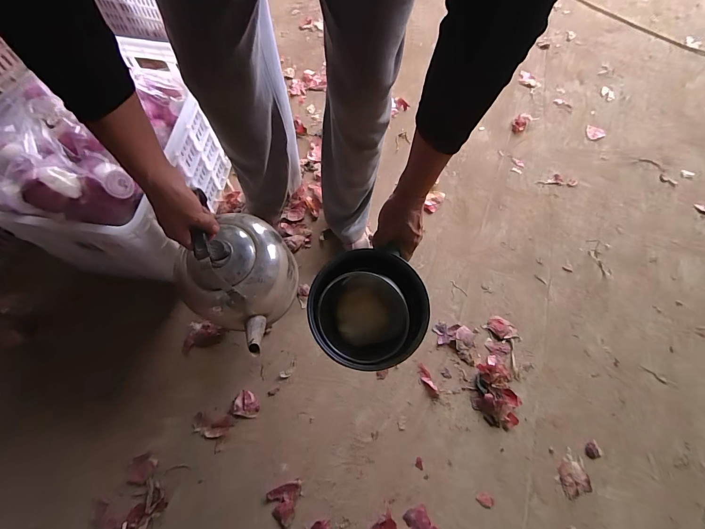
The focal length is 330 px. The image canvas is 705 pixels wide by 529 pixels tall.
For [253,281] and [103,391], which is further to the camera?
[103,391]

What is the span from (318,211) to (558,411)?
82.2 cm

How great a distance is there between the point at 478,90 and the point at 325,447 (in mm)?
769

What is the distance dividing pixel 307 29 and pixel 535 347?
1388 mm

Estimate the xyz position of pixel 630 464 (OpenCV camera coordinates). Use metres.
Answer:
(0.650, 0.466, 0.775)

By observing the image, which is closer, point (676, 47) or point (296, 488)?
point (296, 488)

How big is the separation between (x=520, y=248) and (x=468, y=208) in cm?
19.7

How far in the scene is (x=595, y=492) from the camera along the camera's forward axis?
760mm

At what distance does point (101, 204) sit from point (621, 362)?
125.4 cm

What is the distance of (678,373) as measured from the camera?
847 millimetres

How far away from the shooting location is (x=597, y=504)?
75.2cm

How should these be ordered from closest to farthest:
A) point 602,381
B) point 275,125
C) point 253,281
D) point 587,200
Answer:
point 253,281, point 275,125, point 602,381, point 587,200

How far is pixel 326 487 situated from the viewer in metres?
0.751

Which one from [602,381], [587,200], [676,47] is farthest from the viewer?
[676,47]

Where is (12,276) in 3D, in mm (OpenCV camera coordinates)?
(-907, 33, 887)

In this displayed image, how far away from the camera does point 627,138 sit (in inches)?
46.03

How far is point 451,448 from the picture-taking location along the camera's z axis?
788mm

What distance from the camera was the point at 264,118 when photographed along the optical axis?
677 mm

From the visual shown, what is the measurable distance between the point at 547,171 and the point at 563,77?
0.509 meters

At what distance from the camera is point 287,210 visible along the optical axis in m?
0.998

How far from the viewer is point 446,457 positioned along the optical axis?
30.67 inches

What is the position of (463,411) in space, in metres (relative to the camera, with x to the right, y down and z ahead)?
(0.270, 0.359, 0.812)

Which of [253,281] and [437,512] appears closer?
[253,281]
